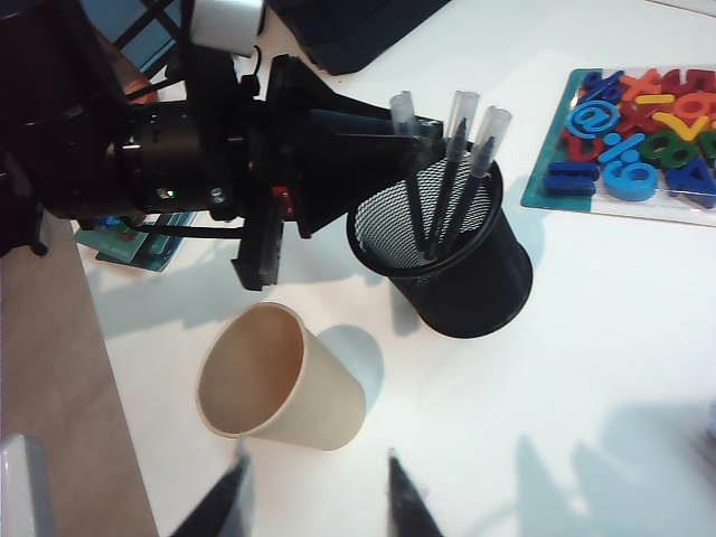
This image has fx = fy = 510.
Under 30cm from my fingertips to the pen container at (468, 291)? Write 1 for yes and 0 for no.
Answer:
1
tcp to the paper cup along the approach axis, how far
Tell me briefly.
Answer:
Estimated 18.2cm.
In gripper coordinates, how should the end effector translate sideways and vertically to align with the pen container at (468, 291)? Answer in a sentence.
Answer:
The gripper should go 6.3cm right and 7.9cm down.
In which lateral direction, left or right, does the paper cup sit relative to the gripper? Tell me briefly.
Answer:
Left, as far as I can tell.
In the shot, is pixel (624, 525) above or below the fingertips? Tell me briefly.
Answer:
Pixel (624, 525) appears below the fingertips in the shot.
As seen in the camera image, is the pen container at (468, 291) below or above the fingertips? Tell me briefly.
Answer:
The pen container at (468, 291) appears above the fingertips in the camera image.
